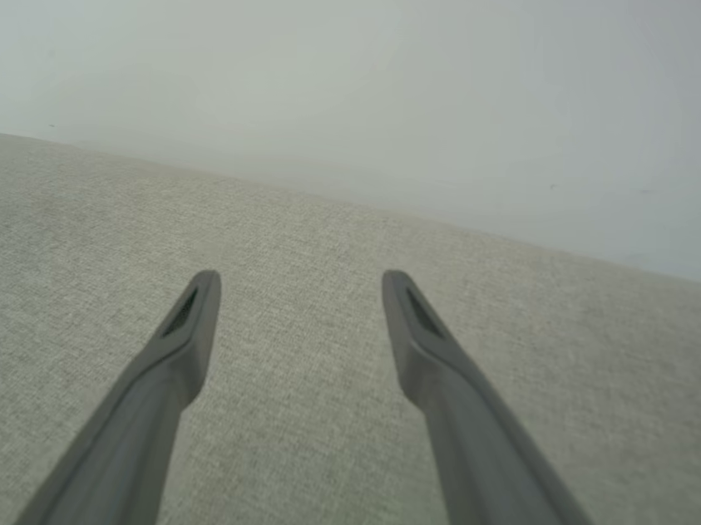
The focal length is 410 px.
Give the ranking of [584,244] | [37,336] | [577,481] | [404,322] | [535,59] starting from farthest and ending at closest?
1. [584,244]
2. [535,59]
3. [37,336]
4. [577,481]
5. [404,322]

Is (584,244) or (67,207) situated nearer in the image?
(67,207)

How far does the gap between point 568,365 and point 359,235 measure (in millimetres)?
121

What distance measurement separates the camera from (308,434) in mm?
135

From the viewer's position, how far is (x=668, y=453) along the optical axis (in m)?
0.145

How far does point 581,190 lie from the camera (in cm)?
38.7

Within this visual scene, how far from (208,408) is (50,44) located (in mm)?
600

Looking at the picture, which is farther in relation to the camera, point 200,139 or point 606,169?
point 200,139

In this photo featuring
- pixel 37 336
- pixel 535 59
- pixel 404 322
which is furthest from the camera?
pixel 535 59

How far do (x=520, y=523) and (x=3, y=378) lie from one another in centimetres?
17.4

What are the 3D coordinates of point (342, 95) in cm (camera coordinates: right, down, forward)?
(-0.9, -16.6, 40.4)

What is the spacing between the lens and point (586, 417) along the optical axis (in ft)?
0.502

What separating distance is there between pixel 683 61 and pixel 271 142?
0.362 m

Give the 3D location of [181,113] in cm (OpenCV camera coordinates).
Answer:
(-20.8, -18.6, 47.7)

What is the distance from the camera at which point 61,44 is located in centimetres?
47.7

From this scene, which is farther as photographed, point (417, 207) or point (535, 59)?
point (417, 207)

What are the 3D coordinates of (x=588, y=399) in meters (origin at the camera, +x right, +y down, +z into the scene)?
(0.087, 0.051, 0.160)

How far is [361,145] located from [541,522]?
1.319 feet

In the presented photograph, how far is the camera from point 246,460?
0.412 ft

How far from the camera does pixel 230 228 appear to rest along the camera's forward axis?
234 mm

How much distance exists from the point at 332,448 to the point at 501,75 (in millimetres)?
337

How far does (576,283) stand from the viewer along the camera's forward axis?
224 millimetres

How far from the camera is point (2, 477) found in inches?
4.37
